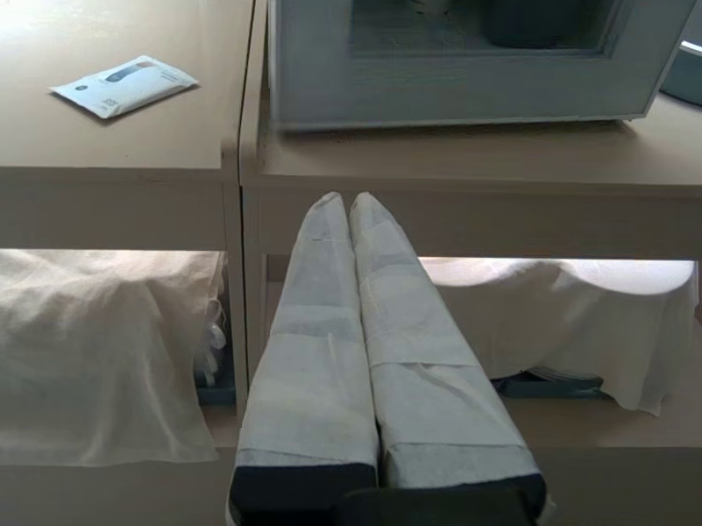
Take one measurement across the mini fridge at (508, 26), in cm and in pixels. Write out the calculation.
True span ≈ 37.4 cm
Endpoints: (271, 26), (684, 26)
Span in pixels = 684 - 271 = 413 px
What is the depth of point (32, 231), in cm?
54.6
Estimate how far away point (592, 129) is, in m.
0.588
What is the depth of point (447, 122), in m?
0.577
